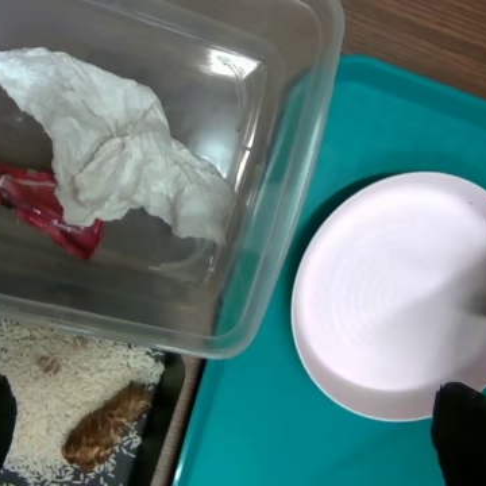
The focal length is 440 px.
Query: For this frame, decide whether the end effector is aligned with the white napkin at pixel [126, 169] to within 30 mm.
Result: no
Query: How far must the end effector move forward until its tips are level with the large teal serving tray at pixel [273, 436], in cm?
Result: 17.2
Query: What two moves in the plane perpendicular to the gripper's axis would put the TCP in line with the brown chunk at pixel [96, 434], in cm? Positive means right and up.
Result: -8.9, -17.9
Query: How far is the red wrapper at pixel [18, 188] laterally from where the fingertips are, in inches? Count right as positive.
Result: -4.7
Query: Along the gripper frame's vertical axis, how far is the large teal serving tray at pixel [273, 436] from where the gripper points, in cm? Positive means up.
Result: -21.6
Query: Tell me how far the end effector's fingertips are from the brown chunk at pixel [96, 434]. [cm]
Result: 24.6
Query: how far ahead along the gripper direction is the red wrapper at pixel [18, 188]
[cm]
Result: 17.1
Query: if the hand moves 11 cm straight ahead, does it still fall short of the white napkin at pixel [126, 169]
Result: yes
